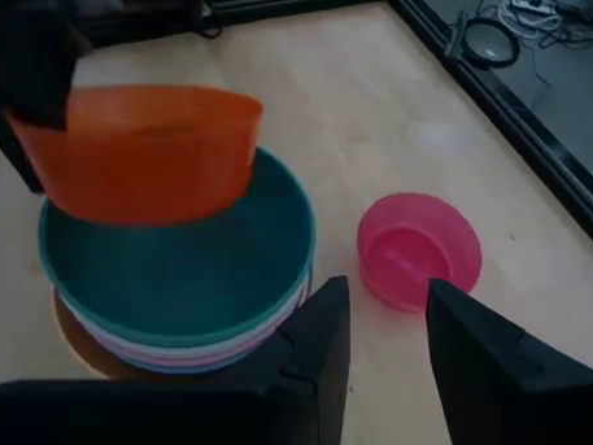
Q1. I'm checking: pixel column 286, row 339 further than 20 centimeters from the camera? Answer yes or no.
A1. no

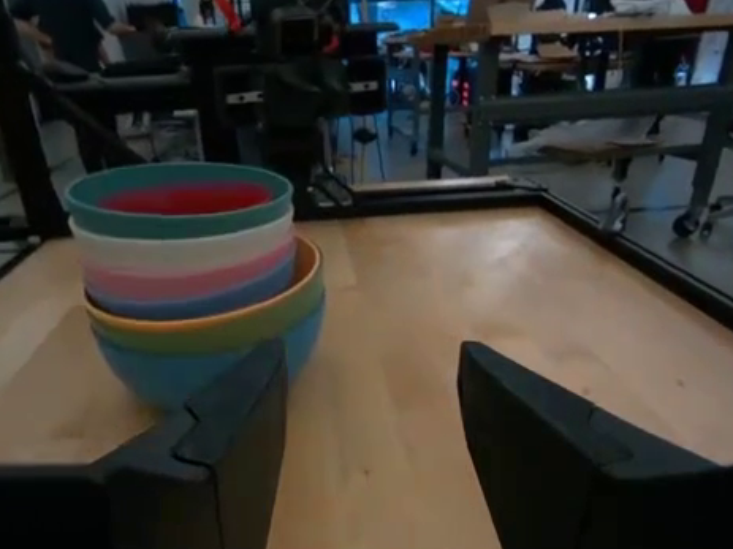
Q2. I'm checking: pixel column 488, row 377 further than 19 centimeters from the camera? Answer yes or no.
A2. no

